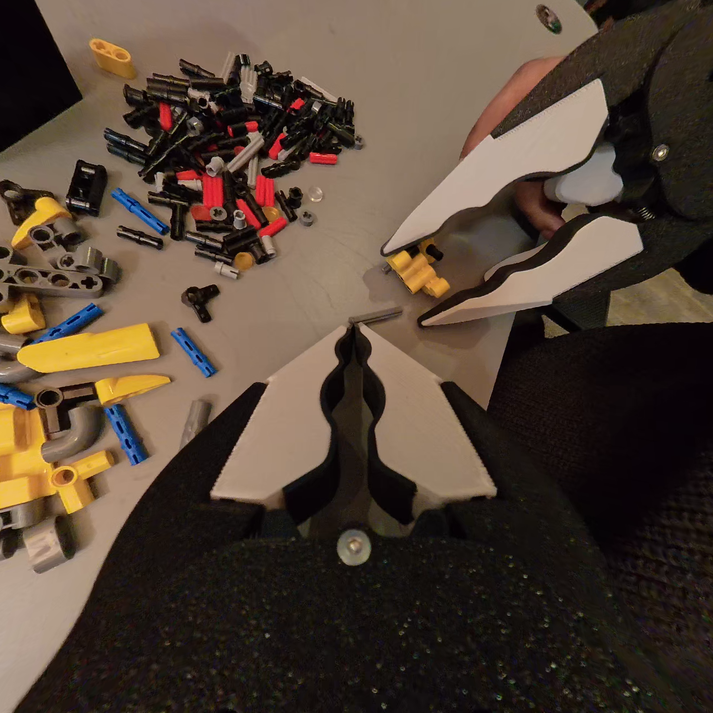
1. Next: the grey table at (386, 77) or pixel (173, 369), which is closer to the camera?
pixel (173, 369)
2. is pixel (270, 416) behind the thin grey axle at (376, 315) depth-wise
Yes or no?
No.
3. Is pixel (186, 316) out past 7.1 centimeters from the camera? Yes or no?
Yes.
